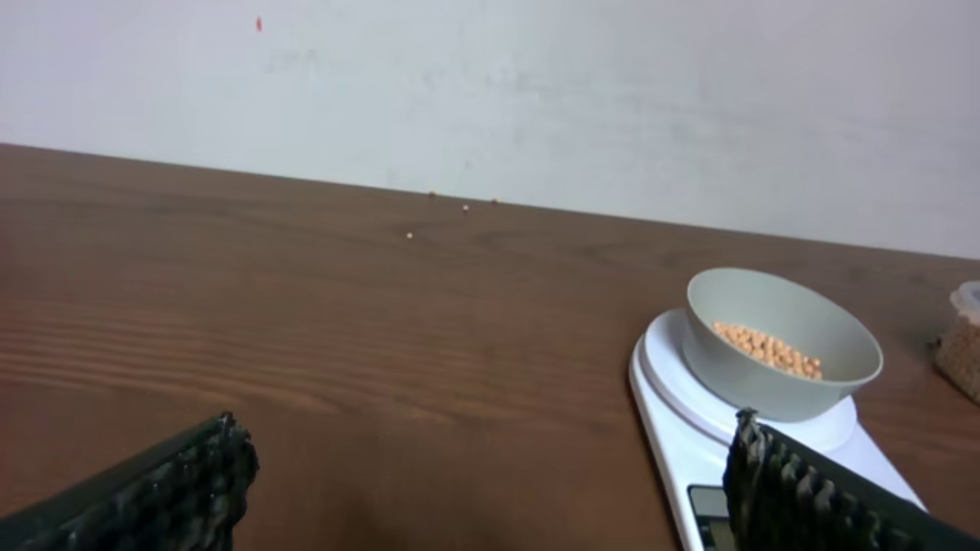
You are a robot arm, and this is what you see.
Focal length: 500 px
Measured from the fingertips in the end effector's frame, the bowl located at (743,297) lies 187 millimeters right, 106 millimeters down and 258 millimeters forward.
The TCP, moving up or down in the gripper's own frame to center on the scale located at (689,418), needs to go 142 millimeters down.
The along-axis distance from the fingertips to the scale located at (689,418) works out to 167 millimeters.
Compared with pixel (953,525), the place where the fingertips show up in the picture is higher.
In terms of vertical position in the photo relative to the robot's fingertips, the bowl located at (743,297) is further up.
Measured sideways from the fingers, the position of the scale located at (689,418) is 121 millimeters right.
